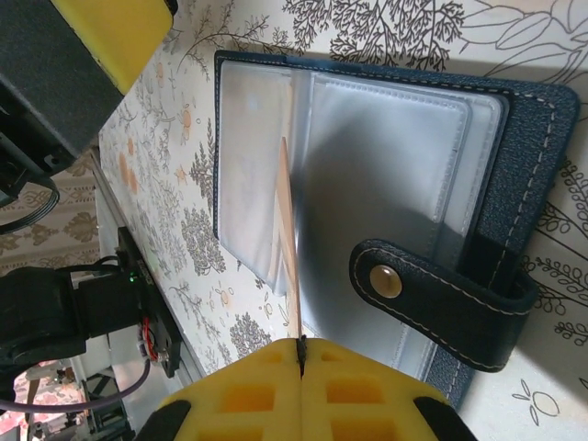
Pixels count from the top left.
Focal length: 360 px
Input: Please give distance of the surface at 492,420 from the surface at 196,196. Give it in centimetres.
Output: That's roughly 20.8 centimetres.
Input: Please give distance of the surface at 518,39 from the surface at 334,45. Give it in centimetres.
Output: That's roughly 6.1 centimetres.
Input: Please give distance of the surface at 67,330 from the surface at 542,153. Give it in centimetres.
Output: That's roughly 39.1 centimetres.
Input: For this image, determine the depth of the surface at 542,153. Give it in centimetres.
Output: Approximately 7.4 centimetres.
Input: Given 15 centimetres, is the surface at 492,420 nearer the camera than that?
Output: Yes
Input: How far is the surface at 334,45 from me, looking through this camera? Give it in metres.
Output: 0.124 metres, roughly.
